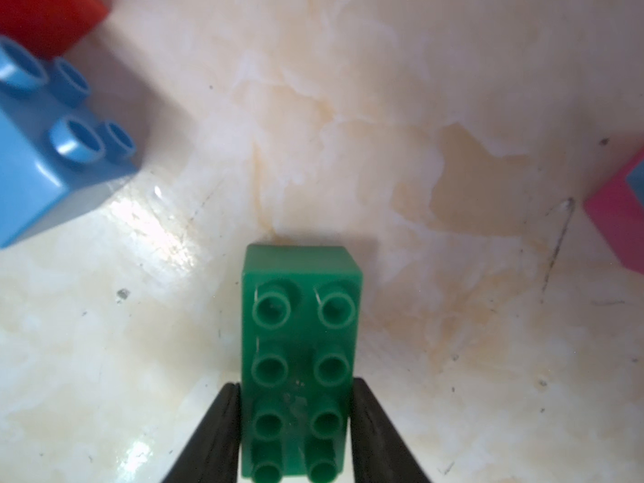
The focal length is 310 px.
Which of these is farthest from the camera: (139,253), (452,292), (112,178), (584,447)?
(584,447)

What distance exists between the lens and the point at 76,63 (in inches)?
2.84

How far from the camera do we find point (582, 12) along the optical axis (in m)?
0.09

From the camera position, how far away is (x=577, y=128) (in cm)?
10.2

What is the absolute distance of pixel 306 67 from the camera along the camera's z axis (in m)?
0.08

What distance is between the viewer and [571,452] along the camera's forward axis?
0.14 meters

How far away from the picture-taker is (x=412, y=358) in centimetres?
11.4

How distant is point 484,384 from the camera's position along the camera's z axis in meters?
0.12

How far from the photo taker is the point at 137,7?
0.07 m

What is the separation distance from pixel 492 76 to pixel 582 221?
5.7 centimetres

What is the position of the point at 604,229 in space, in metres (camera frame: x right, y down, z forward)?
(0.092, -0.004, 0.109)

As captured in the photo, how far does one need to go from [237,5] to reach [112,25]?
3.3cm

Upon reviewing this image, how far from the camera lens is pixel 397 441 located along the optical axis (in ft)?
0.24

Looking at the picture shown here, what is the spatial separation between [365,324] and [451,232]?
4.0 centimetres

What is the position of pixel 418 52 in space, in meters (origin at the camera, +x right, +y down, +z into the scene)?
(0.027, -0.050, 0.087)

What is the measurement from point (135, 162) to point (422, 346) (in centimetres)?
10.8

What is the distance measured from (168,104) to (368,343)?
9.4cm

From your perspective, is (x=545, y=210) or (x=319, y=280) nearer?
(x=319, y=280)

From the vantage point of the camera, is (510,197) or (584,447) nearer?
(510,197)

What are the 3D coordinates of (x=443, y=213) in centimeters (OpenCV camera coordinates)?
(3.8, -0.9, 10.1)

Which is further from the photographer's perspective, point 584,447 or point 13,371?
point 584,447

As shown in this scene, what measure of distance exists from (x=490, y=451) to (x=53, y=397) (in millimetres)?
162

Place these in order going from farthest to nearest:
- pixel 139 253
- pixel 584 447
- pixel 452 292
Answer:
pixel 584 447
pixel 452 292
pixel 139 253
